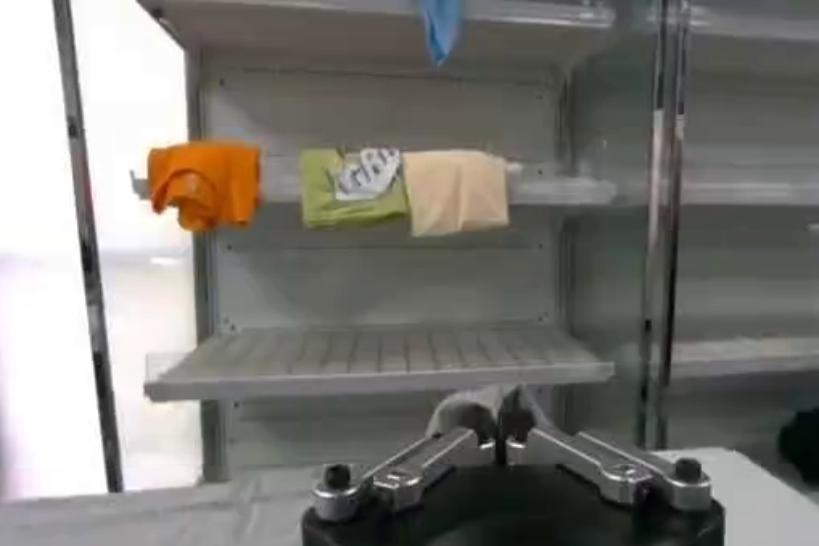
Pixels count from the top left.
Query: depth from camera for the cloth at (203,173)
Answer in millimetres. Leave out the unit.
Result: 898
Query: I'm about to grab the cloth at (203,173). How wide is it? Answer in millimetres. Leave out the unit.
Result: 183
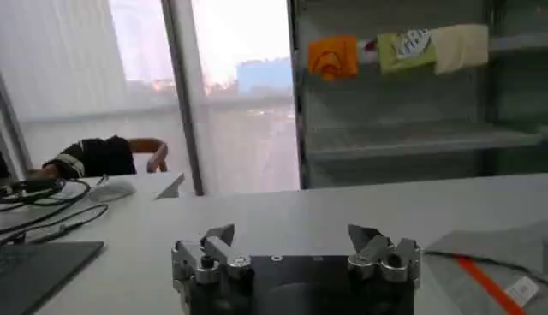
Query: depth from camera for the grey fabric at (515,246)
Answer in millimetres. Leave out the unit.
Result: 367
